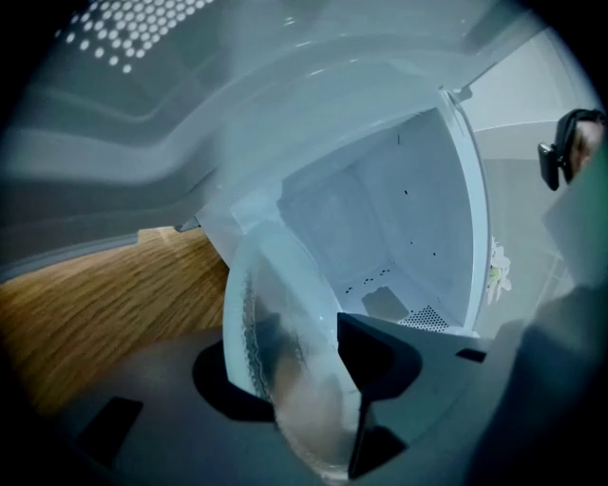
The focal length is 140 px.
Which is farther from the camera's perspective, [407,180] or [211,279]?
[407,180]

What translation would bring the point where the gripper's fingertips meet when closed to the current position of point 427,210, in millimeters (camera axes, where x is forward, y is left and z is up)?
(51, -165, 101)

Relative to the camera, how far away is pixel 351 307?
11.87 inches

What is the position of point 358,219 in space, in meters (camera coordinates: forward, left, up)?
(0.320, -0.129, 0.058)

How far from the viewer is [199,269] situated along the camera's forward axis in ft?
0.304

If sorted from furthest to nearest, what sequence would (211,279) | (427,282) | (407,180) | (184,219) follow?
(427,282)
(407,180)
(211,279)
(184,219)

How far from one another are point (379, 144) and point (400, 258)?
0.836 feet

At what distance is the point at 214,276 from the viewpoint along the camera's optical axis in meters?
0.102

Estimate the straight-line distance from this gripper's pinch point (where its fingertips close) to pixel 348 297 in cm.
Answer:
26.0

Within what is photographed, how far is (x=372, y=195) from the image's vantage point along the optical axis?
0.282 m

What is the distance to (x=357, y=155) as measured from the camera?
201mm

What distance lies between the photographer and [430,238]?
0.595 feet

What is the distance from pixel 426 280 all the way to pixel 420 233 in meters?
0.095

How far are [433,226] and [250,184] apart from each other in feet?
0.766

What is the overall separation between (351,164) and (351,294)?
0.990 ft

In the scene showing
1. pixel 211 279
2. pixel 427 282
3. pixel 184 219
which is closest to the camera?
pixel 184 219

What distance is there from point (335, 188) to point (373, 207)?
97mm

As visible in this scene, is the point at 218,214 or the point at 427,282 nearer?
the point at 218,214

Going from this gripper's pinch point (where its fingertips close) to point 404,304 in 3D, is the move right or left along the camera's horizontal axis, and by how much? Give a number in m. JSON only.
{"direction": "right", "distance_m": 0.185}

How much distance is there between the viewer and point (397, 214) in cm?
24.3

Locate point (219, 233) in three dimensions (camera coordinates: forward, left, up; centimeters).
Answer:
(8.9, 5.6, 0.8)

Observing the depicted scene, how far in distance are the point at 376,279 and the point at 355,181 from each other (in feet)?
0.794

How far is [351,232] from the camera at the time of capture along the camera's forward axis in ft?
1.089

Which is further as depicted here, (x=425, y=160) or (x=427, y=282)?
(x=427, y=282)

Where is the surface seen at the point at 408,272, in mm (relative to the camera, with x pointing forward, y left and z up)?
(280, -237, -65)

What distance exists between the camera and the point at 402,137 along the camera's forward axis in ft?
0.368

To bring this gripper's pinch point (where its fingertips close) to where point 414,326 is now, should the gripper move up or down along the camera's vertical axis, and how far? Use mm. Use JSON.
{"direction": "down", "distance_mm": 82}
